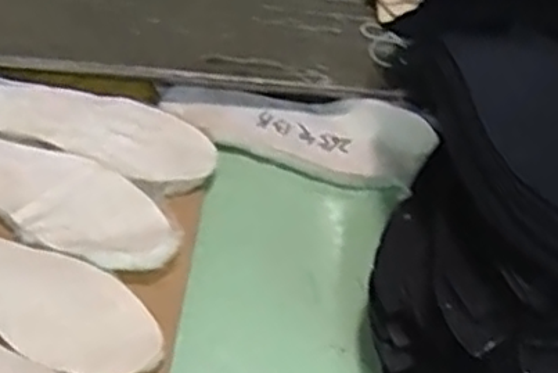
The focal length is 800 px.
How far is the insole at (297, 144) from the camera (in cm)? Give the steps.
Endpoints: (161, 108), (432, 128)
Physical size: about 27.3 cm
Size in pixels = sqrt((432 - 161)^2 + (128 - 108)^2) = 272 px
Depth = focal length * physical size / size in pixels = 800 * 27.3 / 272 = 80.3 cm
